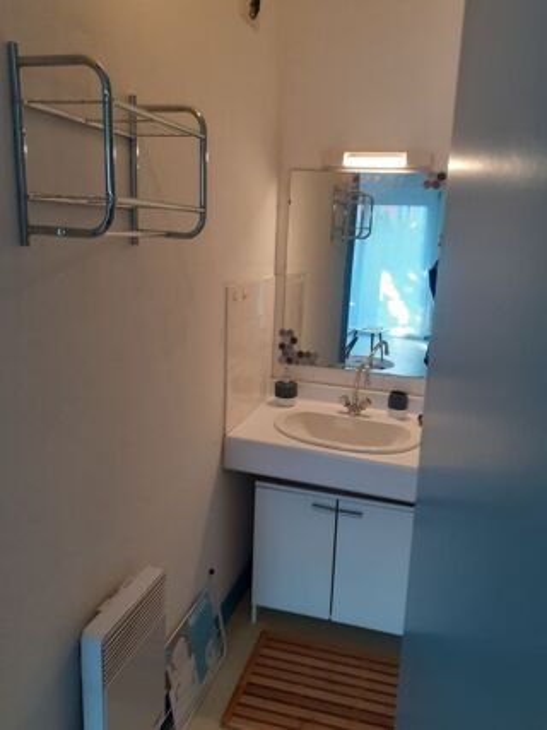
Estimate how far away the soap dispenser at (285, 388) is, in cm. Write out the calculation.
Edges: (285, 365), (285, 406)
Real span ≈ 17.7 cm
Span in the image = 406 - 365 = 41 px
Focal length ≈ 570 px
Distance from the camera = focal length · real span / span in the image = 570 · 17.7 / 41 = 246.1 cm
